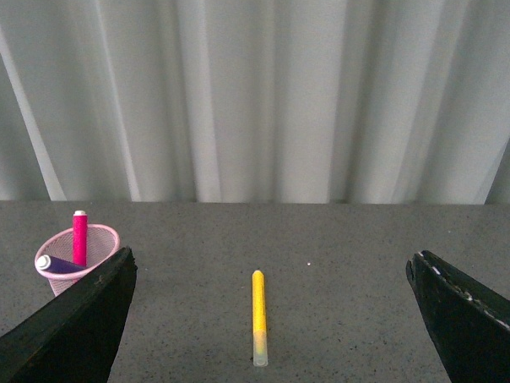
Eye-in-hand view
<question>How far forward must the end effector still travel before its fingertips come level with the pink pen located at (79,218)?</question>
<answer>23.8 centimetres.</answer>
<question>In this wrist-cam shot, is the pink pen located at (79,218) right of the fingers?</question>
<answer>No.</answer>
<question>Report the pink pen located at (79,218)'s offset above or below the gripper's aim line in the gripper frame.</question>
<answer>15.8 centimetres down.</answer>
